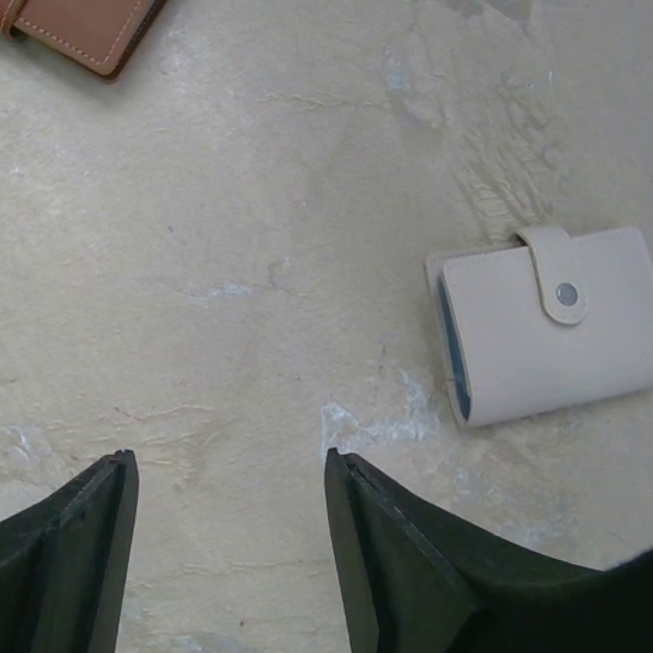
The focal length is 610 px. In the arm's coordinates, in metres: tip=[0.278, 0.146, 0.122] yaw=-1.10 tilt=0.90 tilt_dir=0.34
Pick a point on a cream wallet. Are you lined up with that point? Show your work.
Cream wallet: at (549, 322)
Going straight down, the gripper lands at: (189, 455)
Gap right in the picture: about 0.154 m
Gap up in the picture: about 0.054 m
Picture right, in the arm's axes = (cos(yaw), sin(yaw)) = (cos(-1.10), sin(-1.10)) = (0.454, -0.891)
Picture up, in the arm's axes = (-sin(yaw), cos(yaw)) = (0.891, 0.454)
Move = gap right * picture right + gap up * picture up = 0.154 * (0.454, -0.891) + 0.054 * (0.891, 0.454) = (0.118, -0.113) m
Goal = tip + move = (0.278, 0.146) + (0.118, -0.113) = (0.396, 0.033) m
Length of the move = sqrt(0.118^2 + (-0.113)^2) = 0.163 m
Lined up (within 0.02 m)? 0.163 >= 0.02, so no
